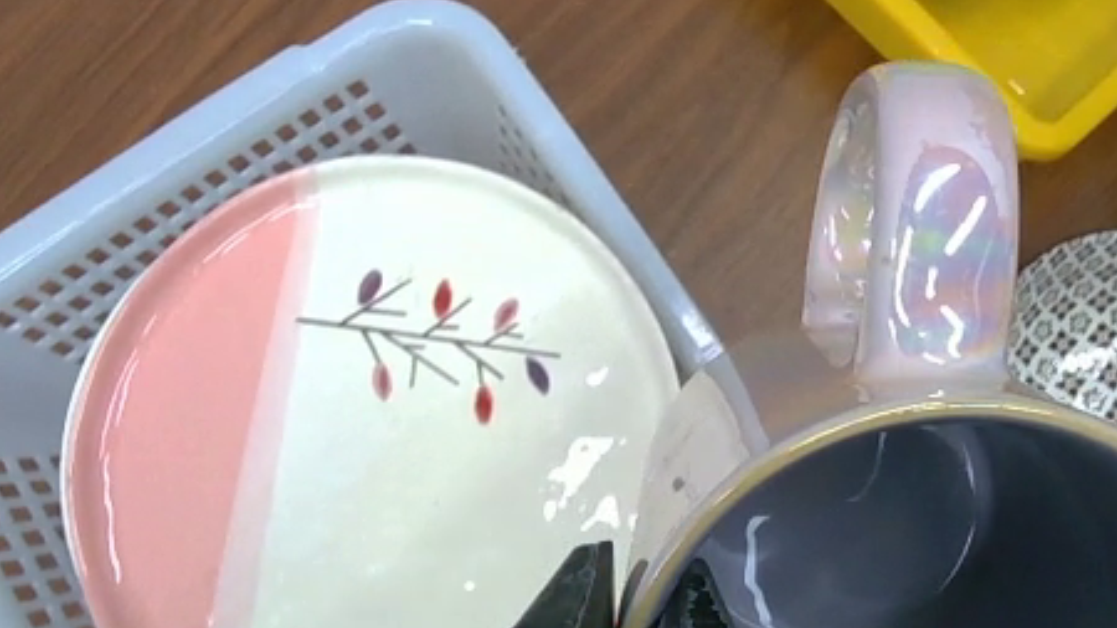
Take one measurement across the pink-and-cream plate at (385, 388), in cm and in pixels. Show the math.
True size ~ 20.8 cm
Edges: (91, 607), (614, 256)
Size in pixels = sqrt((614 - 91)**2 + (607 - 256)**2) = 630 px
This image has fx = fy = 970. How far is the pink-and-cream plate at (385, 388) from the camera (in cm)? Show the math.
Depth = focal length * true size / size in pixels = 970 * 20.8 / 630 = 32.0 cm
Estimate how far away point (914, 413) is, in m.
0.111
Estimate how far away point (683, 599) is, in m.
0.118
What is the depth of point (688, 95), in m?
0.447
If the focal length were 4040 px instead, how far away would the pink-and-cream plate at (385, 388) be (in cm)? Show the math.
Depth = focal length * true size / size in pixels = 4040 * 20.8 / 630 = 133.4 cm
